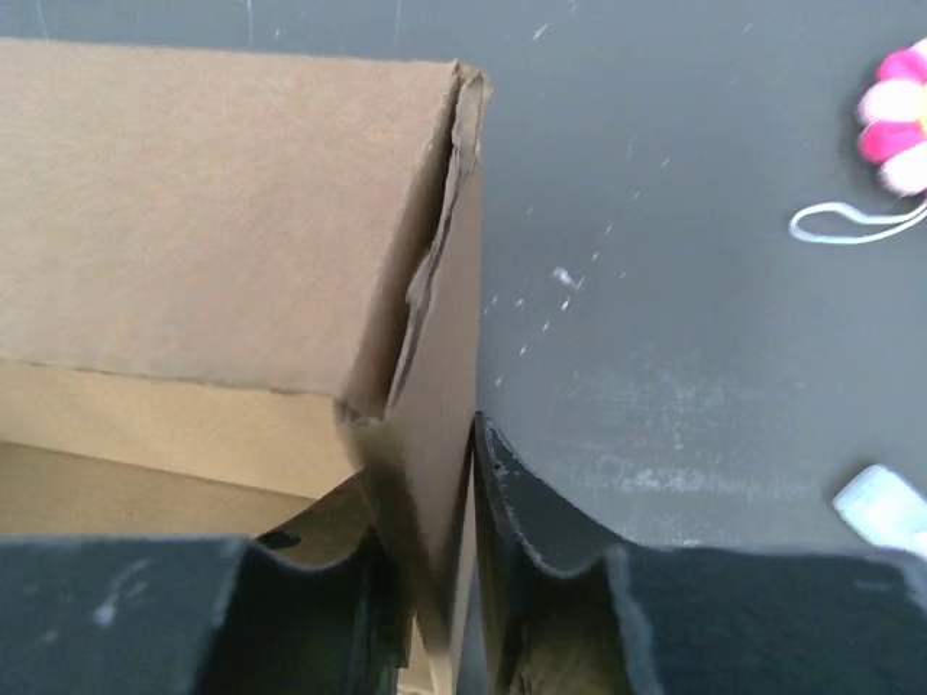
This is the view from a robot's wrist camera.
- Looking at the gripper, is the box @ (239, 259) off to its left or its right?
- Left.
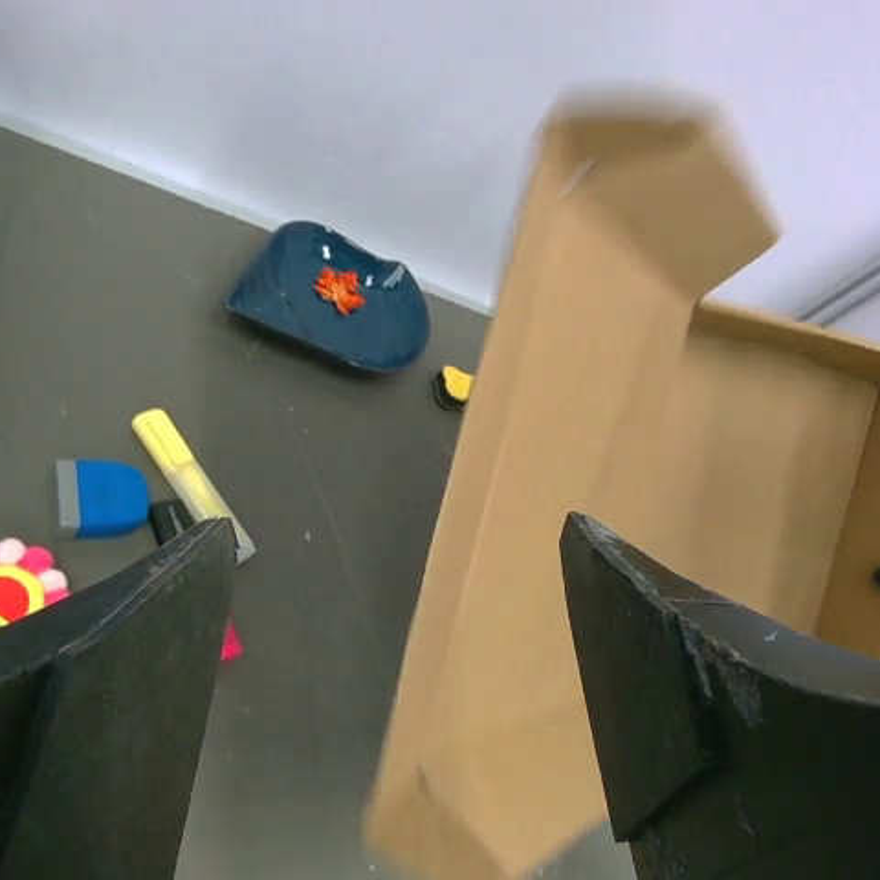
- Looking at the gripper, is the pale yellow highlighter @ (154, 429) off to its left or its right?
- Left.
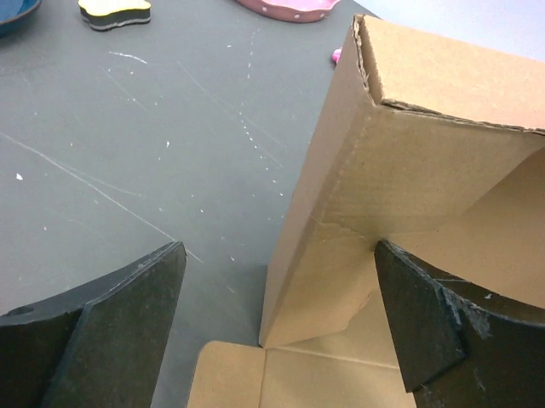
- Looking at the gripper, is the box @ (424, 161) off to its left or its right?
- Right.
